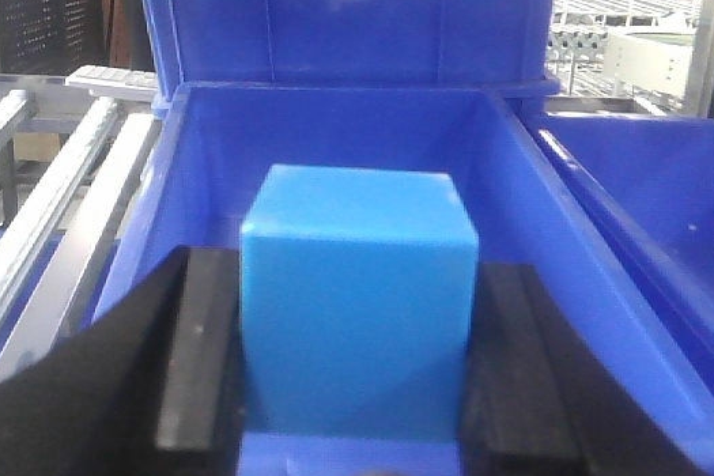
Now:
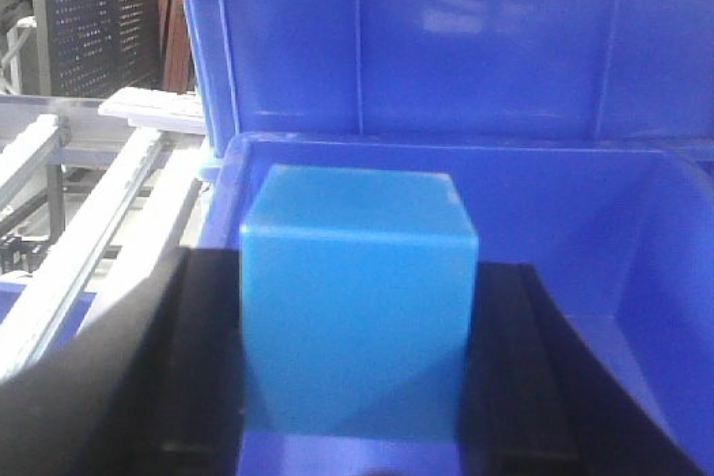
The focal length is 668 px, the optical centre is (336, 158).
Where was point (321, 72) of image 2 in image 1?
[243, 38]
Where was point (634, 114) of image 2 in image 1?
[466, 66]
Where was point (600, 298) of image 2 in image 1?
hidden
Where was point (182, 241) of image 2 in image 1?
[141, 180]
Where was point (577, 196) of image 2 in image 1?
[427, 123]
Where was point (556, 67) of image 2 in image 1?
[410, 32]
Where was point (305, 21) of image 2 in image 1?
[230, 0]
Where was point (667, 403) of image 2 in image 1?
hidden
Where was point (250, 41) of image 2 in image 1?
[191, 15]
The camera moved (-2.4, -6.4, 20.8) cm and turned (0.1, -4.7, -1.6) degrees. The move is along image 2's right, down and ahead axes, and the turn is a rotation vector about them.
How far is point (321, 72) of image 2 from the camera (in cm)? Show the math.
In image 1: (243, 38)
Lens distortion: small
Corrected for the turn = (243, 38) rotated by (-0.1, 4.7, 1.6) degrees = (302, 38)
Parallax in y = 38 - 72 = -34 px
Pixels from centre = 38 - 158 = -120 px
Depth = (focal length · move down - pixels from centre · move ahead) / parallax = (668 · (-6.4) - (-120) · 20.8) / (-34) = (-4275.2 - (-2496)) / (-34) = -1779.2 / (-34) = 52.3 cm
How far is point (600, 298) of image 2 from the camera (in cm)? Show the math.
In image 1: hidden, so can't triangulate
Estimated depth ≈ 56.4 cm
